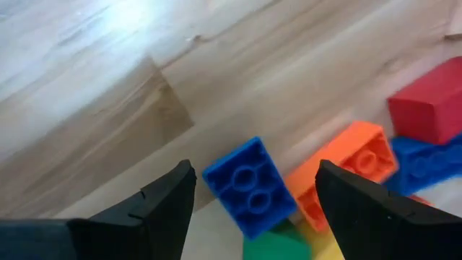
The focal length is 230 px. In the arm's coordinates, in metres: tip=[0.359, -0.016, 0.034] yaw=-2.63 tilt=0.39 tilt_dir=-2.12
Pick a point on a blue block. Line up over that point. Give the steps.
Blue block: pixel (242, 179)
Spot straight below the gripper: (252, 171)
Offset right in the picture ≈ -0.004 m
Offset up in the picture ≈ -0.005 m
Picture right, in the arm's axes = (cos(yaw), sin(yaw)) = (cos(-2.63), sin(-2.63)) = (-0.872, -0.490)
Picture up, in the arm's axes = (-sin(yaw), cos(yaw)) = (0.490, -0.872)
Move = offset right × picture right + offset up × picture up = -0.004 × (-0.872, -0.490) + (-0.005) × (0.490, -0.872) = (0.001, 0.006) m
Target = tip + move = (0.359, -0.016) + (0.001, 0.006) = (0.360, -0.010) m
Distance to move = √(0.001² + 0.006²) = 0.006 m
Lined up before moving (within 0.02 m)? 0.006 < 0.02, so yes
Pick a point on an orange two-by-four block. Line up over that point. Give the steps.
Orange two-by-four block: pixel (358, 151)
Spot straight below the gripper: (252, 171)
Offset right in the picture ≈ 0.065 m
Offset up in the picture ≈ 0.004 m
Picture right, in the arm's axes = (cos(yaw), sin(yaw)) = (cos(-2.63), sin(-2.63)) = (-0.872, -0.490)
Picture up, in the arm's axes = (-sin(yaw), cos(yaw)) = (0.490, -0.872)
Move = offset right × picture right + offset up × picture up = 0.065 × (-0.872, -0.490) + 0.004 × (0.490, -0.872) = (-0.055, -0.035) m
Target = tip + move = (0.359, -0.016) + (-0.055, -0.035) = (0.304, -0.051) m
Distance to move = √((-0.055)² + (-0.035)²) = 0.065 m
Lined up before moving (within 0.02 m)? 0.065 ≥ 0.02, so no
